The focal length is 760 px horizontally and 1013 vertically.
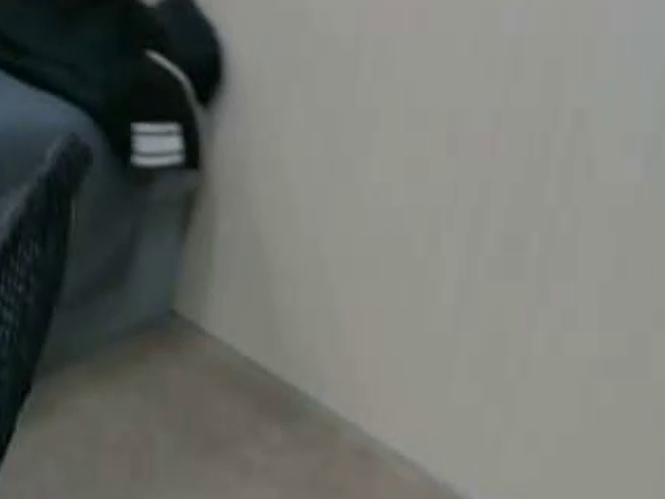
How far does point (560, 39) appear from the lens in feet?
3.134

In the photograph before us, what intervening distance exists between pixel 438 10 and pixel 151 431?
22.35 inches

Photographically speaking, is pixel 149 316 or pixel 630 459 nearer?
pixel 630 459

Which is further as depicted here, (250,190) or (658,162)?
(250,190)

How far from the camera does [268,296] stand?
3.923ft

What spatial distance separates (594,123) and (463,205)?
0.626ft

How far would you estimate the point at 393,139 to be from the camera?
107.3 centimetres

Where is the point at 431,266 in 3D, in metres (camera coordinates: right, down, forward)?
(0.139, 0.018, 1.067)

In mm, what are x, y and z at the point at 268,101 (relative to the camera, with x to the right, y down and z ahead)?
(-98, -169, 1161)

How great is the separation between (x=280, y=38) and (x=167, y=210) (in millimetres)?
264

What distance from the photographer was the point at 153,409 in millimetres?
1050

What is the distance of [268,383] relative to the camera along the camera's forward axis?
3.881 feet

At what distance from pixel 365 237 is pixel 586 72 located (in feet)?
1.159

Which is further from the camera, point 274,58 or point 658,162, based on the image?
point 274,58

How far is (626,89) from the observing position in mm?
924

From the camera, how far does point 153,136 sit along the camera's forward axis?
105.9cm

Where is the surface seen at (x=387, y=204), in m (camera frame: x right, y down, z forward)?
(0.079, -0.048, 1.088)

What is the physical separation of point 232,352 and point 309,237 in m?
0.204

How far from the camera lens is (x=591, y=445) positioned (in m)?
0.989

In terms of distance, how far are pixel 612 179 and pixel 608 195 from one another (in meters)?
0.016

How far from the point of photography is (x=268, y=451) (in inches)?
40.86
